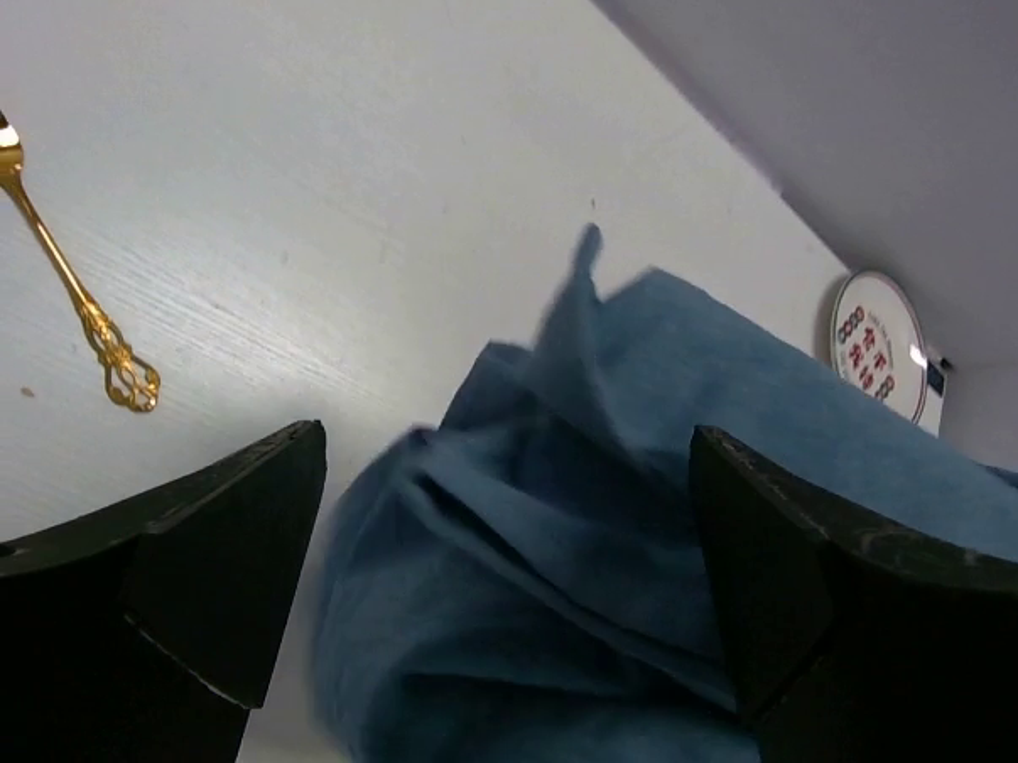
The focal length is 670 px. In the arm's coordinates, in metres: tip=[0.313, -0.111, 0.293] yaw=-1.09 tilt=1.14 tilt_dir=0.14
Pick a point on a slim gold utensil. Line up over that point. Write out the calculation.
Slim gold utensil: at (132, 382)
Going straight down, the gripper lands at: (229, 452)
Offset right in the picture ≈ -0.053 m
Offset up in the picture ≈ 0.037 m
Picture right, in the arm's axes = (cos(yaw), sin(yaw)) = (cos(-1.09), sin(-1.09)) = (0.462, -0.887)
Picture up, in the arm's axes = (-sin(yaw), cos(yaw)) = (0.887, 0.462)
Move = offset right × picture right + offset up × picture up = -0.053 × (0.462, -0.887) + 0.037 × (0.887, 0.462) = (0.008, 0.064) m
Goal = tip + move = (0.313, -0.111) + (0.008, 0.064) = (0.321, -0.047) m
Length of the move = √(0.008² + 0.064²) = 0.064 m
Already lined up (within 0.02 m)? 0.064 ≥ 0.02, so no
